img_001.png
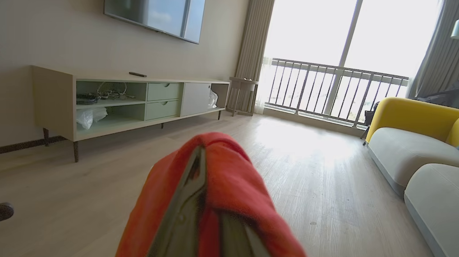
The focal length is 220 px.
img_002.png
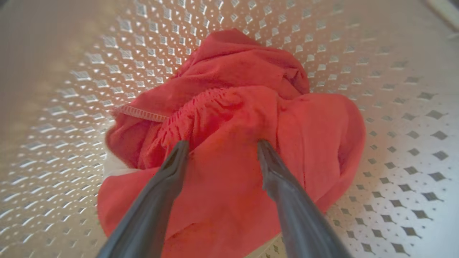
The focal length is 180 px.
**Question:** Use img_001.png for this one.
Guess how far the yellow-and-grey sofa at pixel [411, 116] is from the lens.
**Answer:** About 7.5 feet.

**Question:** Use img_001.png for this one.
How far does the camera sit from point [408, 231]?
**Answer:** The camera is 4.0 feet from point [408, 231].

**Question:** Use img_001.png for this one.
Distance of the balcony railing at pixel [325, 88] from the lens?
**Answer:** Its depth is about 11.0 feet.

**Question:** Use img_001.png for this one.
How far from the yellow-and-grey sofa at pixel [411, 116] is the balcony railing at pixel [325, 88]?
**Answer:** About 4.0 feet.

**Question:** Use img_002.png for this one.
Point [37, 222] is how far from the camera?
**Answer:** It's roughly 0.4 feet from the lens.

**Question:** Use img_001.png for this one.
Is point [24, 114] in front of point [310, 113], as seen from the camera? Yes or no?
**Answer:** yes

